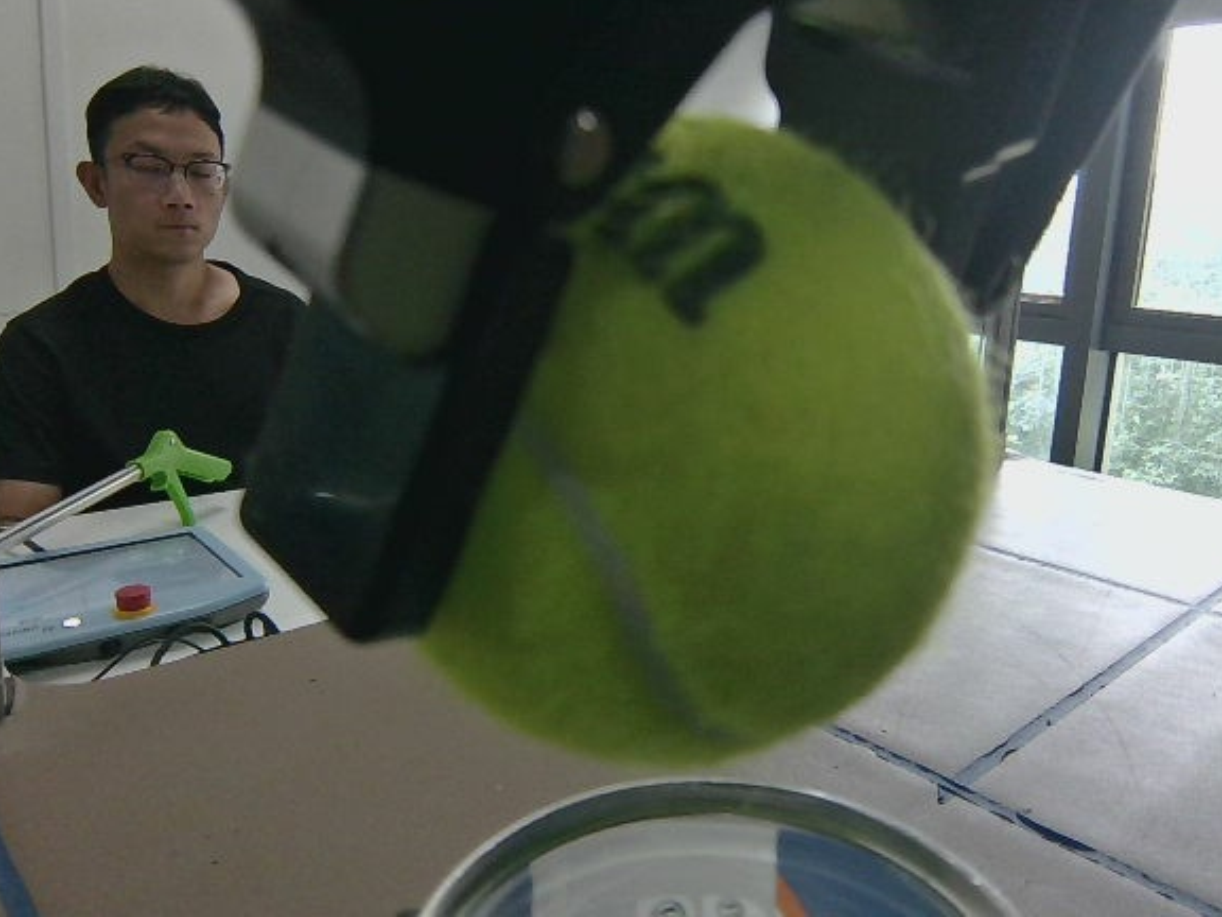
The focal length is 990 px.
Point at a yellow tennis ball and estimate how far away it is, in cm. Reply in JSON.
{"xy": [726, 518], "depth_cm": 12.2}
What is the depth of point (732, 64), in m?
0.142
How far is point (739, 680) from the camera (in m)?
0.130
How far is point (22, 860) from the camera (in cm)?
43.9
